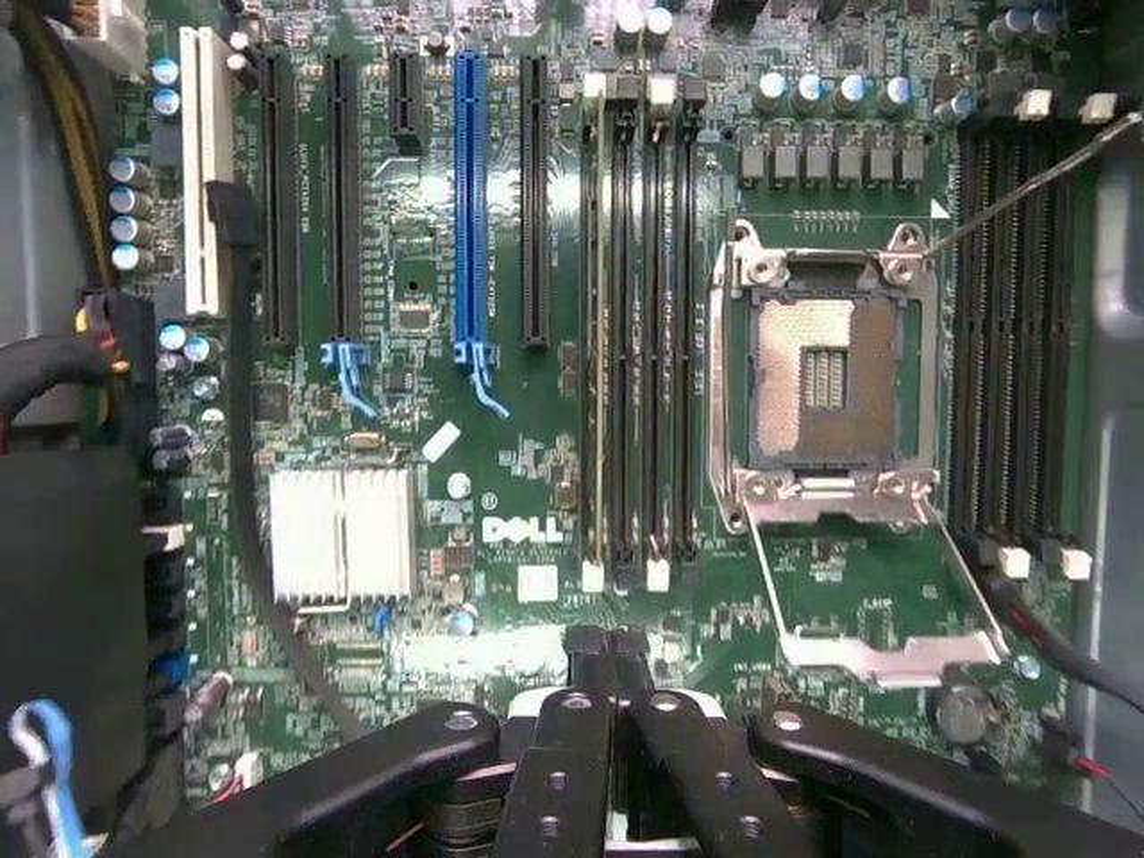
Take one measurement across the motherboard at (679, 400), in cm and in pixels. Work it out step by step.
Real size ≈ 30.6 cm
Endpoints: (163, 400), (1082, 400)
Size in the image = 1082 - 163 = 919 px
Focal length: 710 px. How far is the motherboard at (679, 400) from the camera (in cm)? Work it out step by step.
Depth = focal length · real size / size in the image = 710 · 30.6 / 919 = 23.6 cm
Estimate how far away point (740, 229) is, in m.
0.230
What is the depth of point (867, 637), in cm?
24.0
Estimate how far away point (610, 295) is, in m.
0.228
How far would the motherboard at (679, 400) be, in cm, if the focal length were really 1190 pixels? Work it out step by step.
Depth = focal length · real size / size in the image = 1190 · 30.6 / 919 = 39.6 cm
